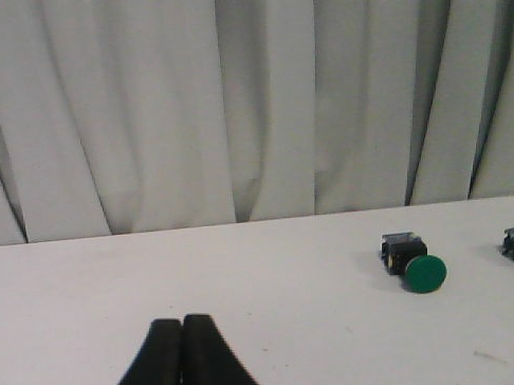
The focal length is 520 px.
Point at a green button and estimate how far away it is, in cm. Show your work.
Position in the image: (426, 270)
Opposite edges: (426, 255), (426, 292)
Apparent span = 292 − 255 = 37 px
Physical span ≈ 3.6 cm
Distance = focal length × physical span ÷ apparent span = 520 × 3.6 ÷ 37 = 50.6 cm
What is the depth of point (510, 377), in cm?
38.8
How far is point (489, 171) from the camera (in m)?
0.66
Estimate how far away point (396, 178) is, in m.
0.66
